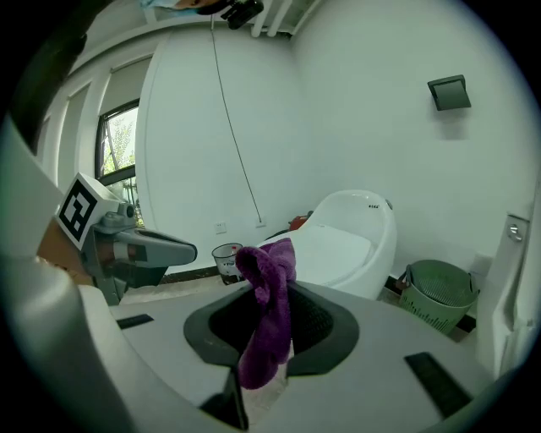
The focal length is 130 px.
Could you estimate how far the surface at (222, 170) is from the camera, in cm?
=> 91.4 centimetres
Q: distance between the surface at (204, 243) and the surface at (197, 279), in cm?
=> 33.6 centimetres
Of the surface at (290, 217) and the surface at (204, 243), which is a longer way from the camera?
=> The surface at (290, 217)
Along the viewing direction, how far away is the surface at (260, 225), in cm?
=> 108.7 centimetres
how far away is the surface at (364, 129) from the camera in this shot
Measure in cm.
=> 61.9 centimetres
